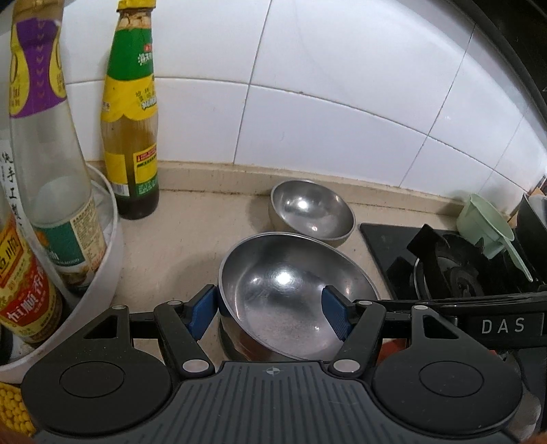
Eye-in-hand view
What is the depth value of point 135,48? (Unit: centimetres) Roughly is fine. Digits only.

17

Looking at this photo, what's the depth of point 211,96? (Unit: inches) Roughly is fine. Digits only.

11

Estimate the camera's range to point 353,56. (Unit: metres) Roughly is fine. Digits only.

0.27

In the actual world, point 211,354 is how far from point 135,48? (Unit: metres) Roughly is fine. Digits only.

0.30

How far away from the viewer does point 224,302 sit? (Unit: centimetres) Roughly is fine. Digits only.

13

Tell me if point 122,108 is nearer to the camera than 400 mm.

yes

